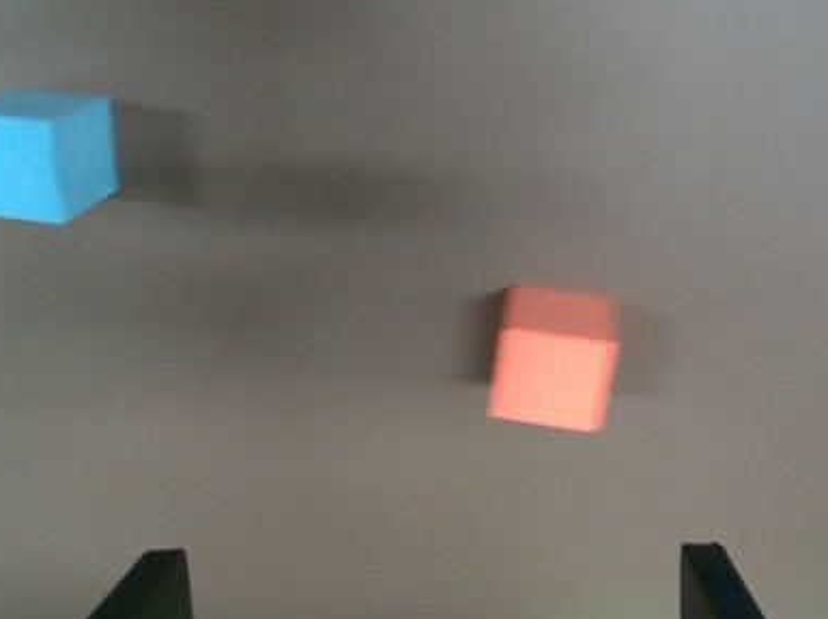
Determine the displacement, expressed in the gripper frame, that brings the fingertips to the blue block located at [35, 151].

Left: 23.0 cm, up: 8.3 cm and forward: 29.2 cm.

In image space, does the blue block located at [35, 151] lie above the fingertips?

Yes.

